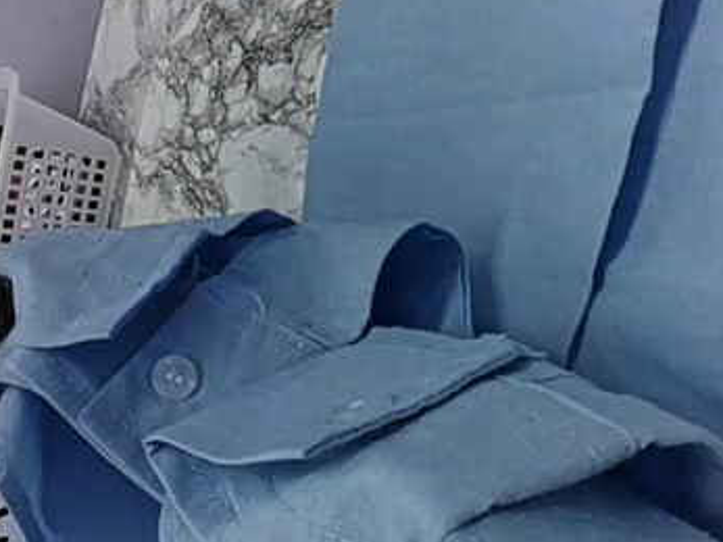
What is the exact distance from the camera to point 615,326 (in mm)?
193

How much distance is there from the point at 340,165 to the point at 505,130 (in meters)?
0.089

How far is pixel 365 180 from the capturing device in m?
0.283

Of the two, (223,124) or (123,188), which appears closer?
(223,124)

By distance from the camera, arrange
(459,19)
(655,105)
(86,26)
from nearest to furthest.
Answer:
(655,105) < (459,19) < (86,26)

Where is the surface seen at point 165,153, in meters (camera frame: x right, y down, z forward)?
(-0.135, -0.079, 0.475)

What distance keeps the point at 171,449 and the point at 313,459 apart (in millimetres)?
37

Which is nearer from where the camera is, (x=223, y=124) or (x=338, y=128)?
(x=338, y=128)

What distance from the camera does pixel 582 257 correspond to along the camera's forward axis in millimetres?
200

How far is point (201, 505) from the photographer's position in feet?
0.439

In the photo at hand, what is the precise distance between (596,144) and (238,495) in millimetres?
139

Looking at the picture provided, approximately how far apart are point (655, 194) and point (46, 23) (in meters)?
0.686

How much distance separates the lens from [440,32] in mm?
255

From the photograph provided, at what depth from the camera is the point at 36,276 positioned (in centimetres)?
18.4

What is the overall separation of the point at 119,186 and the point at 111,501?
1.349 ft

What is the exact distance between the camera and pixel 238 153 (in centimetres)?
39.2

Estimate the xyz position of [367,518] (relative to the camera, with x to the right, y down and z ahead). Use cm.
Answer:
(0.1, 3.7, 10.4)

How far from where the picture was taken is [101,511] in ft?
0.554

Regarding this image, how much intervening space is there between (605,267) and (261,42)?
0.261m

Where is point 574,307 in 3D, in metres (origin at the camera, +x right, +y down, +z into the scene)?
(0.061, 0.011, 0.201)

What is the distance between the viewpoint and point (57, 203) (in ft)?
1.626

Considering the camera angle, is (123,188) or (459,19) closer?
(459,19)

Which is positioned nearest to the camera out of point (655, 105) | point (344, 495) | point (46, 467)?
point (344, 495)
